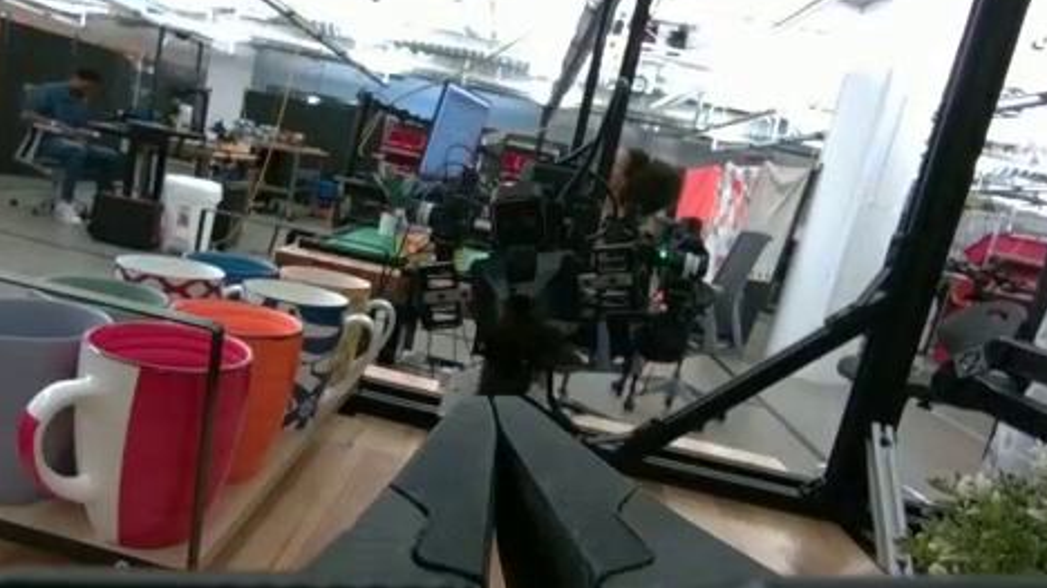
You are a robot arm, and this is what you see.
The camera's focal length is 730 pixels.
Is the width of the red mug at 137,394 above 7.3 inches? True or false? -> false
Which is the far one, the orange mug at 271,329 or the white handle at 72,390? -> the orange mug
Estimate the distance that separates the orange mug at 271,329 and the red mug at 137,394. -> ~5.5 inches
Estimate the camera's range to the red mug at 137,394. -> ~13.9 inches
